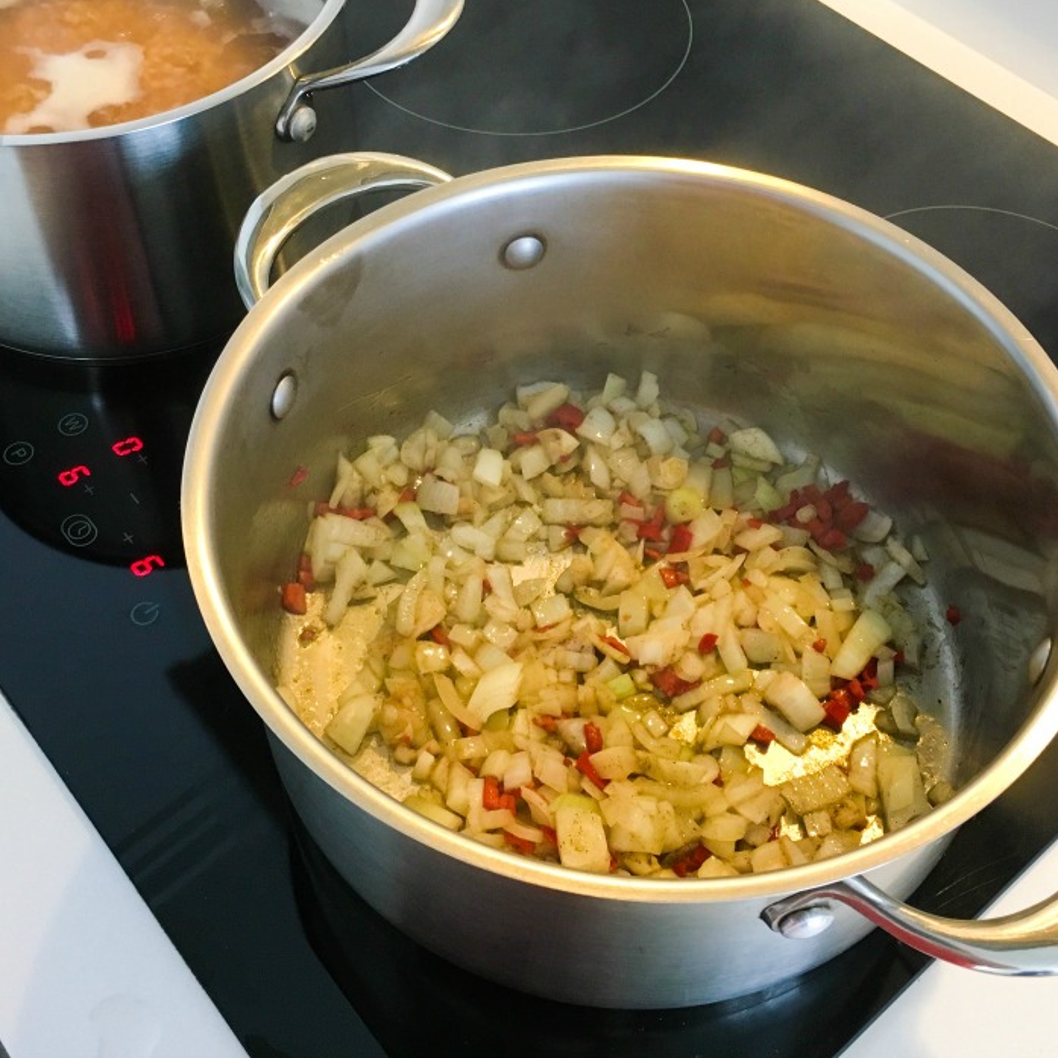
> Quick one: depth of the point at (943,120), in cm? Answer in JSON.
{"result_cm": 74.4}
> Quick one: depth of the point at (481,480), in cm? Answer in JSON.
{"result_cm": 65.2}
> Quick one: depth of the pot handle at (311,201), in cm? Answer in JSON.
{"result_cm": 58.7}
